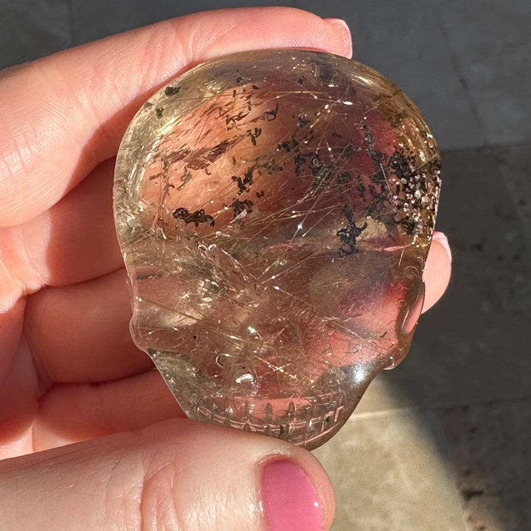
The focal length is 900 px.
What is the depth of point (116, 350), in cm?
17.1
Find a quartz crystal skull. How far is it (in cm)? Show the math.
Location: (276, 236)
Edges: (264, 433), (288, 50)
Size in the image = sqrt((288 - 264)^2 + (433 - 50)^2) = 384 px
True size: about 5.8 cm
Depth = focal length * true size / size in the image = 900 * 5.8 / 384 = 13.6 cm
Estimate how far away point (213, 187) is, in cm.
13.7
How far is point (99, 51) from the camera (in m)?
0.159
